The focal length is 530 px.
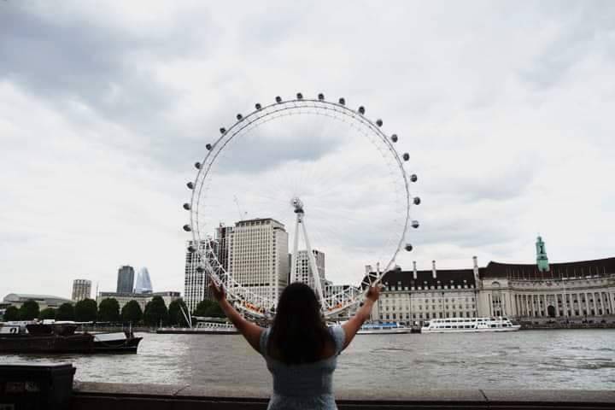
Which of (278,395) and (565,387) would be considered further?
(565,387)

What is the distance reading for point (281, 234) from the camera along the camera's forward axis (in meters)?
75.9

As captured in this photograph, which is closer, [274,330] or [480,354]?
[274,330]

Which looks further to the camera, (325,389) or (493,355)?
(493,355)

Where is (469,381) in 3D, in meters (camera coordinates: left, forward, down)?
(-7.83, 25.45, 8.54)

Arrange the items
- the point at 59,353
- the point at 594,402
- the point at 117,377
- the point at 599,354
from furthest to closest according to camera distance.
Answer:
the point at 59,353
the point at 599,354
the point at 117,377
the point at 594,402

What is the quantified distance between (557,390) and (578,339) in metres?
75.1

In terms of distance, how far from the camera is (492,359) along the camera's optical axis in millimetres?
38312

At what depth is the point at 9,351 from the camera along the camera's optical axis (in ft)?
166

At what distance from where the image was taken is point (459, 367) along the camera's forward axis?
32.1 m

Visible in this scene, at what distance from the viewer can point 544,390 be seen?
20.6 feet

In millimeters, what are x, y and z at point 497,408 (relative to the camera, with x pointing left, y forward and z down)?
(-2116, 5855, 2268)

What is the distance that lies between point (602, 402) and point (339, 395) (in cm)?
287

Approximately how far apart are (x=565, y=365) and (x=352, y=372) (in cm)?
1376

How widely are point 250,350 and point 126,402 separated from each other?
155 ft

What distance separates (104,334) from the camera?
173ft

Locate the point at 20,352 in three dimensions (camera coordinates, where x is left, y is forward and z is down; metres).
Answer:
(27.83, 50.94, 14.27)

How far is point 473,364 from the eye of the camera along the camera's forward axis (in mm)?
34156

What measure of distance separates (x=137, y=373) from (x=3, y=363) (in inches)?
1022

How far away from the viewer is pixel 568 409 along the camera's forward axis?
5715mm

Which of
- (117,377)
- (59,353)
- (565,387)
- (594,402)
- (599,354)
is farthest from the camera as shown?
(59,353)

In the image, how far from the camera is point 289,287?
11.0 ft

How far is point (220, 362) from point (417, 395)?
3365 cm
